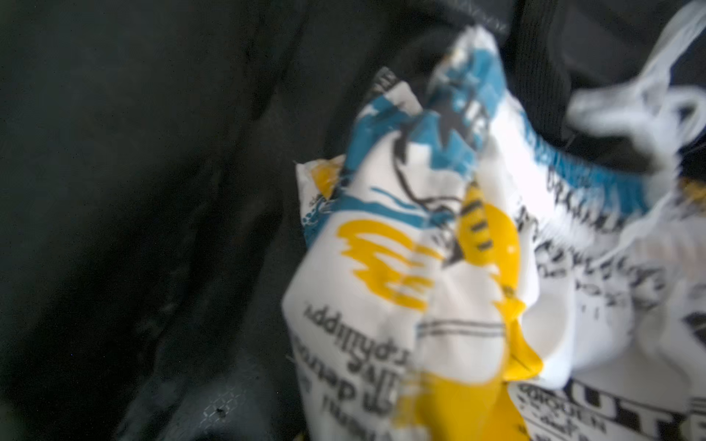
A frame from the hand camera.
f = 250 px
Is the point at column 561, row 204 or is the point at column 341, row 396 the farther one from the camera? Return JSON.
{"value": "point at column 561, row 204"}
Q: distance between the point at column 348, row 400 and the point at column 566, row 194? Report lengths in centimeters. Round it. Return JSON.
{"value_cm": 9}
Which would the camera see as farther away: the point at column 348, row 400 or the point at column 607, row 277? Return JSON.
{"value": "point at column 607, row 277"}
